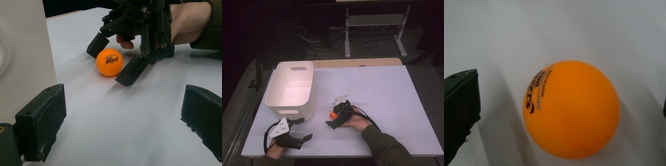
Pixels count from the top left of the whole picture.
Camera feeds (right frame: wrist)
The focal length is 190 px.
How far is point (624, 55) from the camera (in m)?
0.115
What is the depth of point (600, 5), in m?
0.133
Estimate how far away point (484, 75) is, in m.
0.112
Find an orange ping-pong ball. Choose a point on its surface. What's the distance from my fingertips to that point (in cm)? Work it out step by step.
Where the fingertips would meet: pixel (567, 72), depth ≈ 11.2 cm
Orange ping-pong ball: pixel (570, 109), depth ≈ 6.5 cm
Forward = object depth − fingertip depth = 6.5 − 11.2 = -4.7 cm
Right of the fingertips ≈ -0.3 cm
Down from the fingertips ≈ 1.0 cm
Total distance = √(forward² + right² + down²) = √((-4.7)² + (-0.3)² + 1.0²) = 4.8 cm
